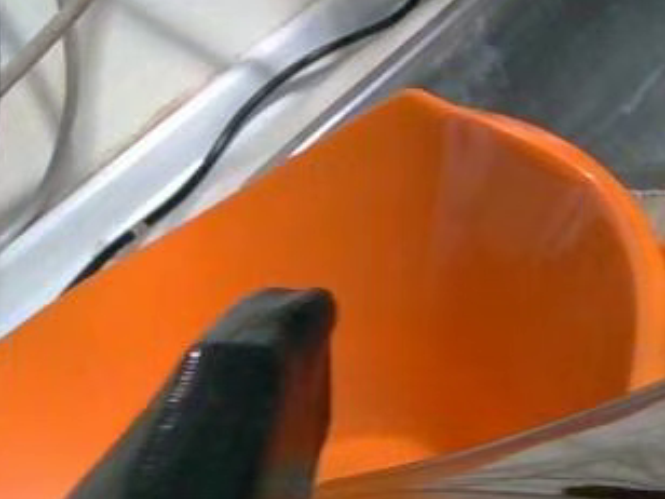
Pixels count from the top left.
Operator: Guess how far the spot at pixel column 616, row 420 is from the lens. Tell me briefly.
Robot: That's 79 millimeters.
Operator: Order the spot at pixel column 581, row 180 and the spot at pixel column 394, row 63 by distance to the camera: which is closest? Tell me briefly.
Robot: The spot at pixel column 581, row 180 is closer to the camera.
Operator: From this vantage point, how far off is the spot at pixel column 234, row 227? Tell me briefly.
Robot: Around 242 millimeters.
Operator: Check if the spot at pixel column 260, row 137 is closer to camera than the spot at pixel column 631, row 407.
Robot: Nope.
